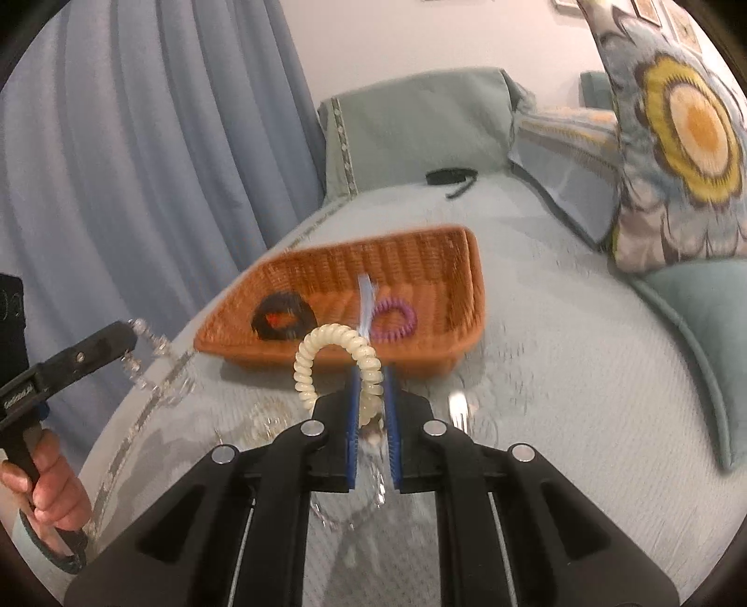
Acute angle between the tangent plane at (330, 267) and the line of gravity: 20 degrees
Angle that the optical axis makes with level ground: 31 degrees
